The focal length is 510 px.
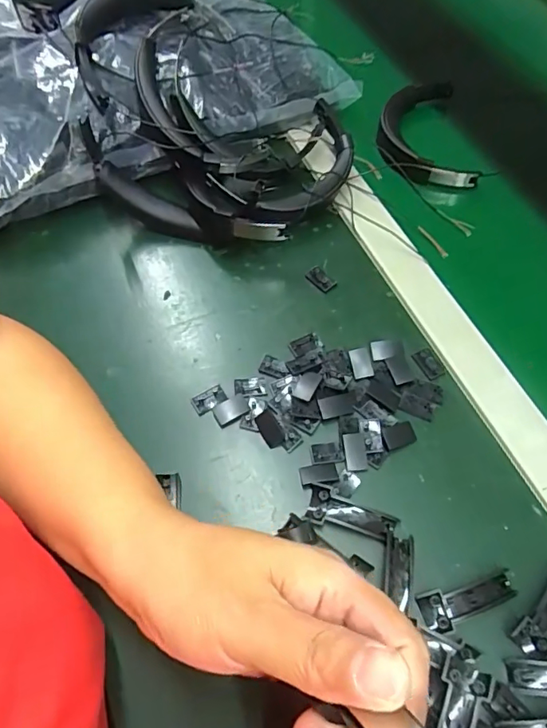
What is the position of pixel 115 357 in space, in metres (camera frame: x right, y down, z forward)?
(-0.127, -0.005, 0.409)

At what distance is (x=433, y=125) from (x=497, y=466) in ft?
1.341

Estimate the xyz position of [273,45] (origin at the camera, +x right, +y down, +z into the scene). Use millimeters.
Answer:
(0, -324, 517)

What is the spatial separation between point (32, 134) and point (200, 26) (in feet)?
0.626

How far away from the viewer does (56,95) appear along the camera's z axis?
0.438 m

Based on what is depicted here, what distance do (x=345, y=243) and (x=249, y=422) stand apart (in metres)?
0.196

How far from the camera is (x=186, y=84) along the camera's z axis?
1.555 feet

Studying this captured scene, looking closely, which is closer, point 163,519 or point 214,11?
point 163,519

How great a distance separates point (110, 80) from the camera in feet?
1.486

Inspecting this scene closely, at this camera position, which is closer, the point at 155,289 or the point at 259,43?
the point at 155,289

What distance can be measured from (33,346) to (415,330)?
0.930 ft

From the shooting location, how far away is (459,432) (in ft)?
1.221

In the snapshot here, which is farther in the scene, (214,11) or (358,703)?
(214,11)

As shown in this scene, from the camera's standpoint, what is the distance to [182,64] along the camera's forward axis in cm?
46.4

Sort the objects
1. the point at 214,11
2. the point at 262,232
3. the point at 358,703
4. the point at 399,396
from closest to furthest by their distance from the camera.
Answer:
1. the point at 358,703
2. the point at 399,396
3. the point at 262,232
4. the point at 214,11

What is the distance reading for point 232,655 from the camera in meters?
0.176

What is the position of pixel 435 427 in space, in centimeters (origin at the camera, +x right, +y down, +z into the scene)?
(11.9, 4.7, 37.5)

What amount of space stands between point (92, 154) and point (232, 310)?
17.8cm

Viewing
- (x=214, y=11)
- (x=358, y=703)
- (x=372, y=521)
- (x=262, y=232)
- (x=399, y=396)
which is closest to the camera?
(x=358, y=703)

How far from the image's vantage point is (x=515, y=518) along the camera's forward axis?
13.46 inches

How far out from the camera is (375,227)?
1.520 feet

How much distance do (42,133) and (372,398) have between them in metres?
0.354

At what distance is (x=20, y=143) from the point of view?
43.1cm
